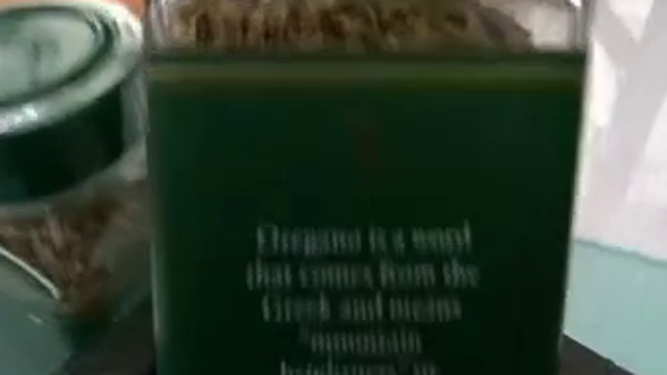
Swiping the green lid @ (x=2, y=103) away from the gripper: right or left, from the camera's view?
left
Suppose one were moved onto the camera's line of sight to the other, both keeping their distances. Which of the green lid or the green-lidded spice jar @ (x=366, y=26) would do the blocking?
the green-lidded spice jar
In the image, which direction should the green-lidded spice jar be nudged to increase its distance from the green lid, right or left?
right
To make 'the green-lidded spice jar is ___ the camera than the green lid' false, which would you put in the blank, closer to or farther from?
farther from
